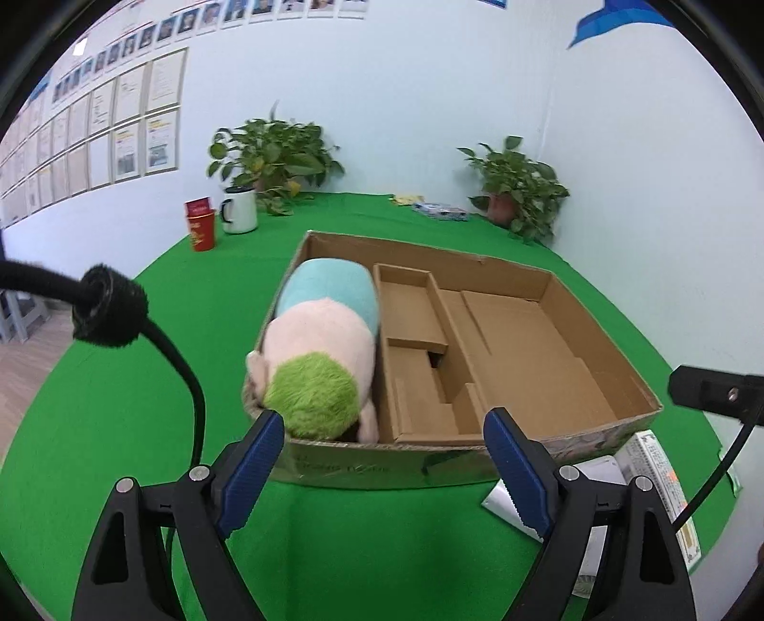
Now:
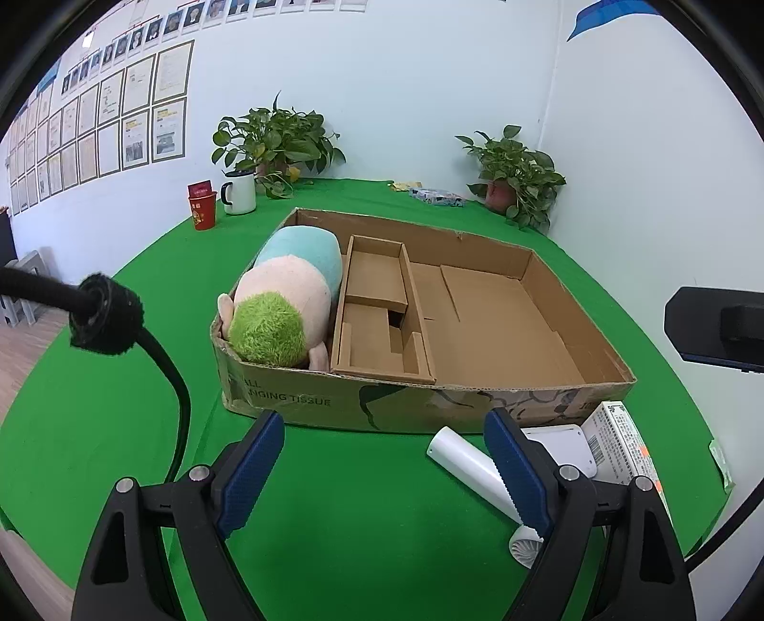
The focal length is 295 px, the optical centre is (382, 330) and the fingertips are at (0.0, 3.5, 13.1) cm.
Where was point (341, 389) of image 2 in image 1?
[405, 458]
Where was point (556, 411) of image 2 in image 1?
[596, 447]
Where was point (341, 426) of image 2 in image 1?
[395, 486]
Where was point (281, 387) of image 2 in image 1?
[336, 460]
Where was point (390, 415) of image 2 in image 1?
[447, 473]
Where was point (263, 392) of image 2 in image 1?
[314, 465]
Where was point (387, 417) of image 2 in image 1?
[444, 474]
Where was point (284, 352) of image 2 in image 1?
[340, 424]
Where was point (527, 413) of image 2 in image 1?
[573, 453]
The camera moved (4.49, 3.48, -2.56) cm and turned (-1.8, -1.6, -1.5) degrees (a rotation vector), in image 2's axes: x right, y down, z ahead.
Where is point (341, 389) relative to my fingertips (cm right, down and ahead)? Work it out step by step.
In image 1: (405, 458)
Lens distortion: small
With the camera's turn undone = (405, 458) rotated by (1.8, 1.6, 1.5) degrees = (410, 448)
Disparity in x = 410 − 341 = 69 px
Pixels from centre = 410 − 382 = 28 px
Depth = (focal length × move right − pixels from centre × move ahead) ÷ disparity = (295 × 4.49 − 28 × (-2.56)) ÷ 69 = (1324.55 − (-71.68)) ÷ 69 = 1396.23 ÷ 69 = 20.2 cm
Right of the camera = (x − centre x) × depth ÷ focal length = (341 − 382) × 20.2 ÷ 295 = -2.8 cm
Down from the camera = (y − centre y) × depth ÷ focal length = (389 − 330) × 20.2 ÷ 295 = 4.0 cm
Offset = (right, down, depth) − fingertips = (-2.8, 4.0, 20.2) − (0.0, 3.5, 13.1) = (-2.8, 0.5, 7.1) cm
Between the fingers? no
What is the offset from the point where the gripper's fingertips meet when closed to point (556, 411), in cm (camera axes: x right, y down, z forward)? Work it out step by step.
In image 1: (596, 447)
Lens distortion: too large to triangulate
Depth ≈ 24.1 cm
Right of the camera ≈ 16.7 cm
Down from the camera ≈ 7.8 cm
Offset = (right, down, depth) − fingertips = (16.7, 7.8, 24.1) − (0.0, 3.5, 13.1) = (16.7, 4.3, 11.0) cm
Between the fingers? no
